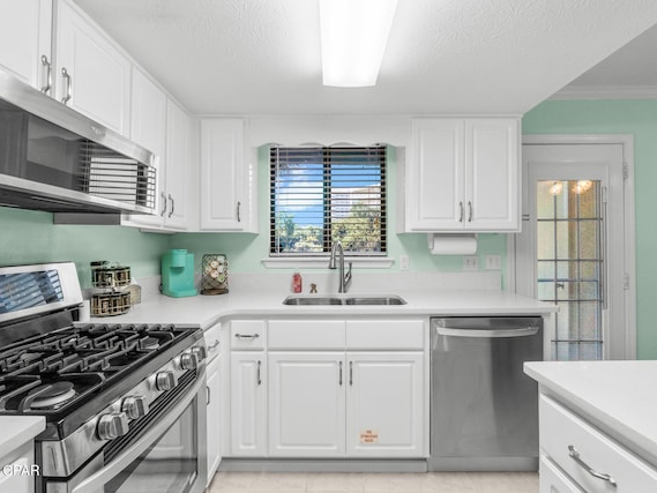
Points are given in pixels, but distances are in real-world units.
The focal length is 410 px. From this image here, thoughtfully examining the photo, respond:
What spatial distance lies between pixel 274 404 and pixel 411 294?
3.77ft

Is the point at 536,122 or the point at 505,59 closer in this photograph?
the point at 505,59

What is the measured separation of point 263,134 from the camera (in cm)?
274

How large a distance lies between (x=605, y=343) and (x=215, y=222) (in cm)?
297

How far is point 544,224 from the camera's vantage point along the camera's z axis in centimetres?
302

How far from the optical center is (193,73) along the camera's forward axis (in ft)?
6.83

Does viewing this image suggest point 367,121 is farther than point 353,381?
Yes

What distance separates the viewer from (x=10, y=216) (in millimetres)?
1547

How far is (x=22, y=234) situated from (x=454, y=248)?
2425mm

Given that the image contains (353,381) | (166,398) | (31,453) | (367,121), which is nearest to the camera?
(31,453)

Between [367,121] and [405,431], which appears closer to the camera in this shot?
[405,431]

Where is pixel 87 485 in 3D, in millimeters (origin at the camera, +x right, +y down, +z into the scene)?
(-542, 537, 911)

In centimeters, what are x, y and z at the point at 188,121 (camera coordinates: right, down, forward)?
(-91, -81, 265)

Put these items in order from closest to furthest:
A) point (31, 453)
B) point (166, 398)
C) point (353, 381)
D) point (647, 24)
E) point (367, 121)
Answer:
point (31, 453)
point (166, 398)
point (647, 24)
point (353, 381)
point (367, 121)

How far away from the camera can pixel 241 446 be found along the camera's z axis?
2245 millimetres

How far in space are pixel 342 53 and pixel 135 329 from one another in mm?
1417

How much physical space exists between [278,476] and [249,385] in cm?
53

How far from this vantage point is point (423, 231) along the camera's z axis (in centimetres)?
272

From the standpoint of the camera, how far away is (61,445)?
0.84 metres

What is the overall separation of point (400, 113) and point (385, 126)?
0.13 meters

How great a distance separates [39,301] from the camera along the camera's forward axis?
1569mm

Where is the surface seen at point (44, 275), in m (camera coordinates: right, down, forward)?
(-1.14, 0.12, 1.63)

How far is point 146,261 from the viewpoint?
102 inches
